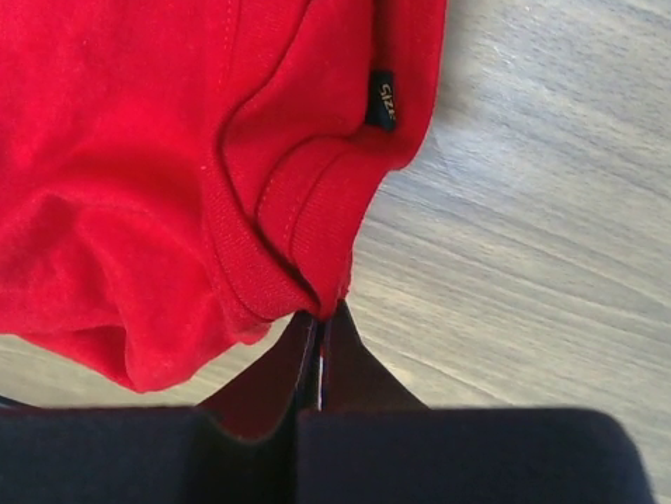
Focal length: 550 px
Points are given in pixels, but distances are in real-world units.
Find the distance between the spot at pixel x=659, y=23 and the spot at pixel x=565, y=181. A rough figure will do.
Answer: 5cm
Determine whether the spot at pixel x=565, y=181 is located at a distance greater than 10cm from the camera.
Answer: yes
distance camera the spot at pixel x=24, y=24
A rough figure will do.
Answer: 17cm
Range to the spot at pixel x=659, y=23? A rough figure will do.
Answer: 15cm
